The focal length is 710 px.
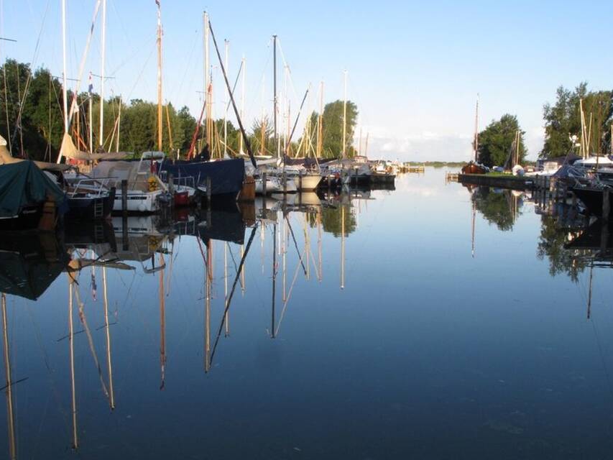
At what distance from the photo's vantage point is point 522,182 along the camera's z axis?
69.2 metres

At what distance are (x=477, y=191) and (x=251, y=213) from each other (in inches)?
1388

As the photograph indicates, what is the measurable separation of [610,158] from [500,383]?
1527 inches

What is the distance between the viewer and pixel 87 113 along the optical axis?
6754 centimetres

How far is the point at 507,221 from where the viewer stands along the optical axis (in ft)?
100

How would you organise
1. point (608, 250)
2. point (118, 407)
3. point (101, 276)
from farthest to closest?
point (608, 250)
point (101, 276)
point (118, 407)

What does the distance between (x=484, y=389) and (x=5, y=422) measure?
16.3 feet

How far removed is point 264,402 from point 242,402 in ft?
0.73

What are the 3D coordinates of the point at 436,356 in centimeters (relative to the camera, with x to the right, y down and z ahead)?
(170, 165, 920)

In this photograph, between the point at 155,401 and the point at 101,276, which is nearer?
the point at 155,401

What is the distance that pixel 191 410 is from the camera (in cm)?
710

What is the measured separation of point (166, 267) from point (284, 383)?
8706mm

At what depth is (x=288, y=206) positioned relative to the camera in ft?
126

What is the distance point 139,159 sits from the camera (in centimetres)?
3329

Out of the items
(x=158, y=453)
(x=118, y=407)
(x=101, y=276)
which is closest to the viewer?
(x=158, y=453)

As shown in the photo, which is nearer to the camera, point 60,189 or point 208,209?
point 60,189

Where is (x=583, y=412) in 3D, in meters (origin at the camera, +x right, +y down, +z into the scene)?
(2.83, 1.87, 7.15)

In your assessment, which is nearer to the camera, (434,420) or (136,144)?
(434,420)

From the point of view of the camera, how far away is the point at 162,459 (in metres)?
5.96

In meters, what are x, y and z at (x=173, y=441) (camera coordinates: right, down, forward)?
(-1.18, 1.88, 6.32)

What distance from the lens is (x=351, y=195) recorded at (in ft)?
174

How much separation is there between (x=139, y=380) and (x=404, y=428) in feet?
10.3

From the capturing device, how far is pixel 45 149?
2233 inches
